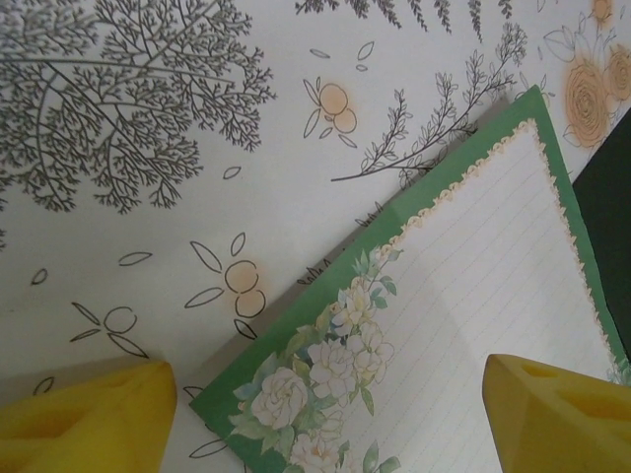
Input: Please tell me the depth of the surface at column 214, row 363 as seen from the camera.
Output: I'd say 4.1 in.
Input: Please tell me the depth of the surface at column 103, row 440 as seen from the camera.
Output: I'd say 2.6 in.
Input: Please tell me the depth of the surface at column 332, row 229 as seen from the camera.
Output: I'd say 4.8 in.
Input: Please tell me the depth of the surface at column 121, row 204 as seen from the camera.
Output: I'd say 3.6 in.
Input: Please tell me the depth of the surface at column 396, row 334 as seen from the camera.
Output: I'd say 5.3 in.
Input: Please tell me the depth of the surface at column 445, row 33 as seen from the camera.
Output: I'd say 5.7 in.
